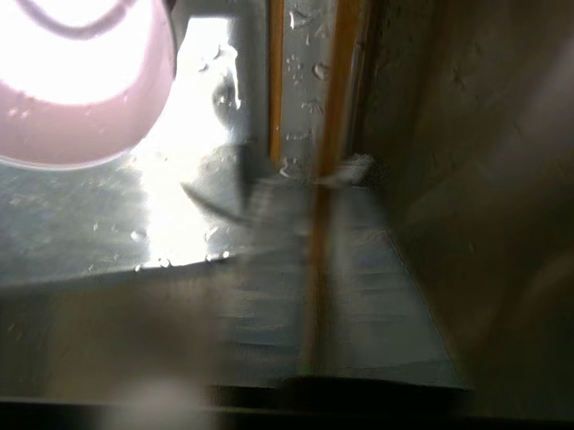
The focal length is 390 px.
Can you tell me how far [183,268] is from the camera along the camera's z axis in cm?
29.6

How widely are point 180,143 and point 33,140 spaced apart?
8.1 cm

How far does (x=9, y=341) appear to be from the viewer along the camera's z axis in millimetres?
302

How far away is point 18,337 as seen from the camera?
30.1cm

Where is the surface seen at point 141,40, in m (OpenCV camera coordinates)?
(-0.071, -0.084, 0.185)

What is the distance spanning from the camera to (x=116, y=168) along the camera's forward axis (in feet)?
0.797

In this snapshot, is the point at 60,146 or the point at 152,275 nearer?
the point at 60,146

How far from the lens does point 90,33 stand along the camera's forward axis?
186mm

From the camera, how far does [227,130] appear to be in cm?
24.1

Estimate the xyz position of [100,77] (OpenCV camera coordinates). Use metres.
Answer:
(-0.094, -0.069, 0.191)

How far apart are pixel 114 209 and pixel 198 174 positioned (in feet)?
0.204

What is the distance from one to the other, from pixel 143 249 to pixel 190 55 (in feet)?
0.471

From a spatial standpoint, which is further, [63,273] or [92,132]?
[63,273]

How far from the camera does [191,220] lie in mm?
275

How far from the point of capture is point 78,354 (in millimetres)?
318

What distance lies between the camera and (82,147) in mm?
182

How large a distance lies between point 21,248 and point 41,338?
90mm

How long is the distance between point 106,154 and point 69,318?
0.187 metres

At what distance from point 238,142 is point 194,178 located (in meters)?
0.040

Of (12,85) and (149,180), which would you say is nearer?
(12,85)

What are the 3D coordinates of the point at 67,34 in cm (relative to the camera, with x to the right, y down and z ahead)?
(-10.8, -8.9, 18.6)
